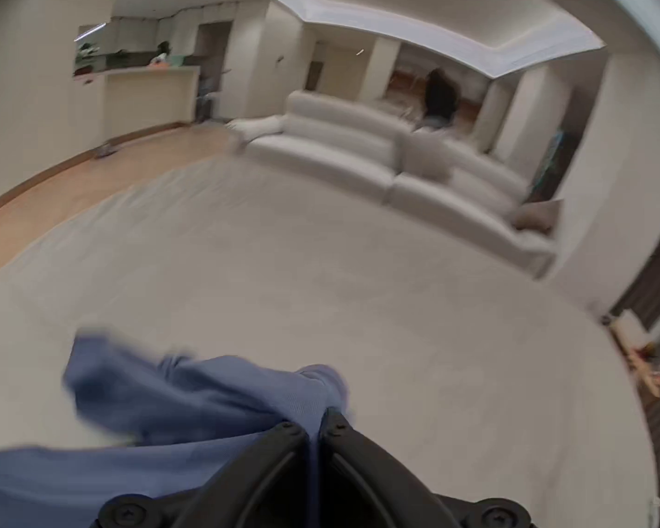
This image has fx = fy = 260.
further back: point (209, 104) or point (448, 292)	point (209, 104)
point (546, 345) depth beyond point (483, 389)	7 inches
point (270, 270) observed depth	18 inches
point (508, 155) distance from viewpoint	111 inches
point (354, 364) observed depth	14 inches
